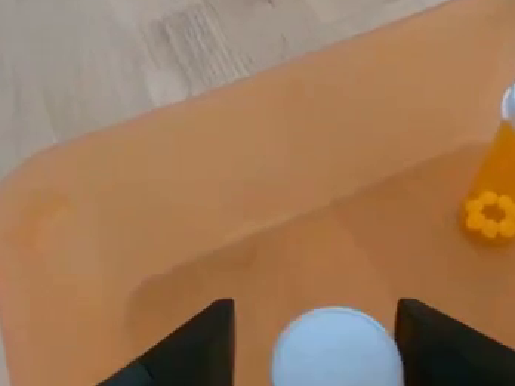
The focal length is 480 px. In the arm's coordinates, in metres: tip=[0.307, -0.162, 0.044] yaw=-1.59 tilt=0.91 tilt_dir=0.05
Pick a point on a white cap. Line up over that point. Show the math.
White cap: at (336, 360)
Going straight down, the gripper lands at: (315, 316)
Gap right in the picture ≈ 0.003 m
Gap up in the picture ≈ -0.014 m
Picture right, in the arm's axes = (cos(yaw), sin(yaw)) = (cos(-1.59), sin(-1.59)) = (-0.019, -1.000)
Picture up, in the arm's axes = (-sin(yaw), cos(yaw)) = (1.000, -0.019)
Move = gap right × picture right + gap up × picture up = 0.003 × (-0.019, -1.000) + (-0.014) × (1.000, -0.019) = (-0.014, -0.003) m
New position = tip + move = (0.307, -0.162) + (-0.014, -0.003) = (0.293, -0.165) m
Length of the move = √((-0.014)² + (-0.003)²) = 0.014 m
Lined up before the move (within 0.02 m)? 0.014 < 0.02, so yes
